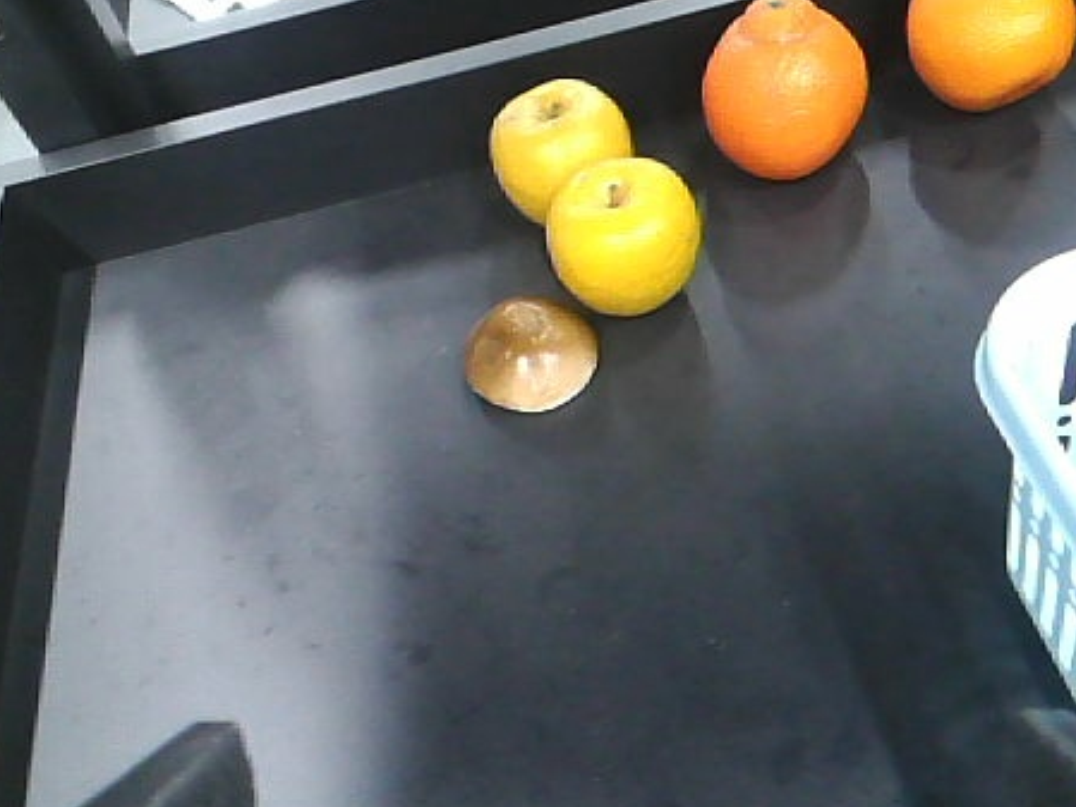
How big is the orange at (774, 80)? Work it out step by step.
Real span ≈ 8.9 cm
Edges: (726, 32), (841, 147)
Apparent span = √((841 - 726)² + (147 - 32)²) = 163 px
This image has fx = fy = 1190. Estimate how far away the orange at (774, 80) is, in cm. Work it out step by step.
Distance = focal length × real span / apparent span = 1190 × 8.9 / 163 = 65.0 cm
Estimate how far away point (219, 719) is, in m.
0.534
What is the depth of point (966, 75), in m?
0.659
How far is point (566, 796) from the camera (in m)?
0.488
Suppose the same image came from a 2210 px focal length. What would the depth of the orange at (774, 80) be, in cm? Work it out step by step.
Distance = focal length × real span / apparent span = 2210 × 8.9 / 163 = 120.7 cm
